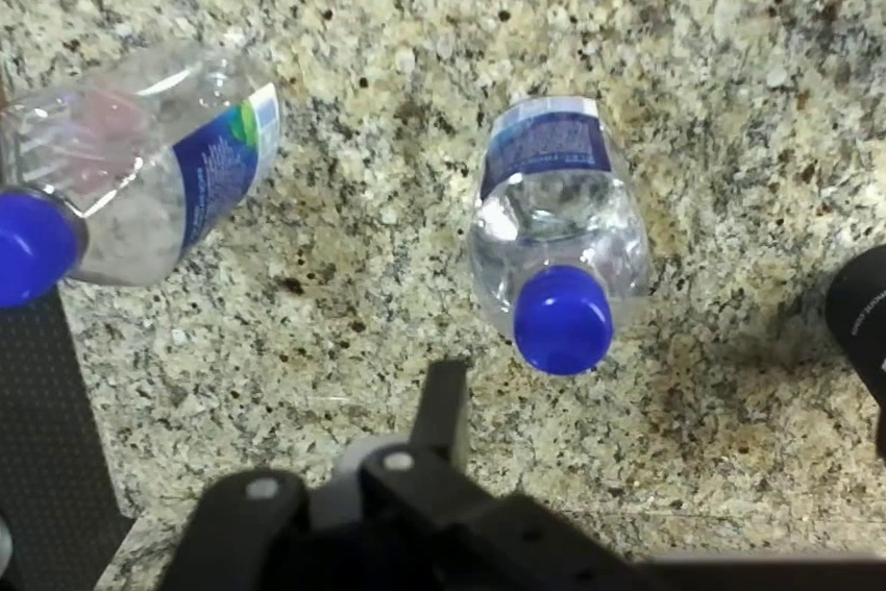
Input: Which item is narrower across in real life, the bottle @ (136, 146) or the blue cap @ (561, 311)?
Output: blue cap
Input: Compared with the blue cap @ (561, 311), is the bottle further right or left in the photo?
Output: left
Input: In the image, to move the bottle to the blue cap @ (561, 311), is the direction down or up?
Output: down
